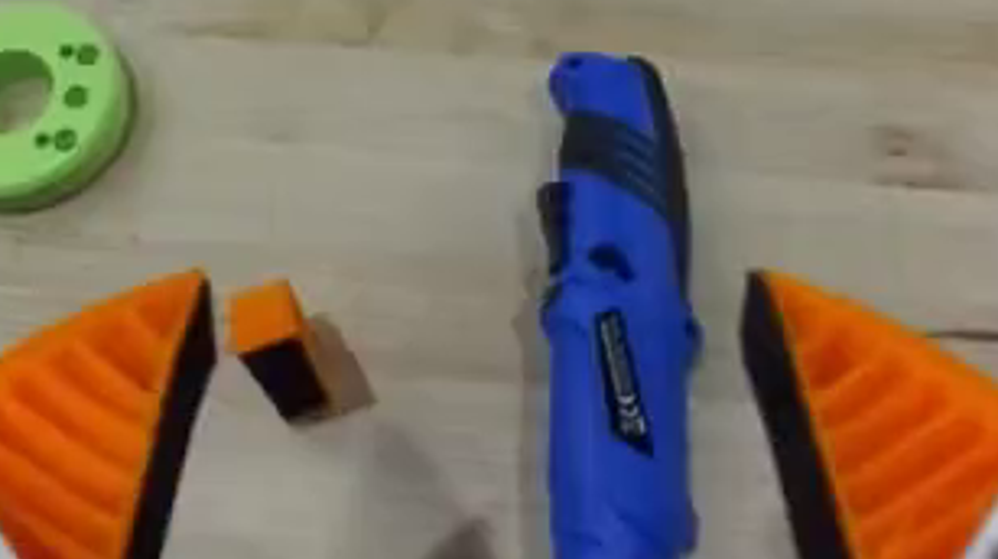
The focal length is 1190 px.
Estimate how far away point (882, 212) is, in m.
0.457
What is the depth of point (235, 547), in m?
0.417
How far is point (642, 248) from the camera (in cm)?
41.4
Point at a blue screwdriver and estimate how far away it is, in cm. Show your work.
Position in the image: (616, 203)
Opposite edges: (550, 374), (686, 368)
Span in the image = √((686 − 550)² + (374 − 368)²) = 136 px
True span ≈ 4.6 cm
Distance from the camera = focal length × true span ÷ span in the image = 1190 × 4.6 ÷ 136 = 40.2 cm
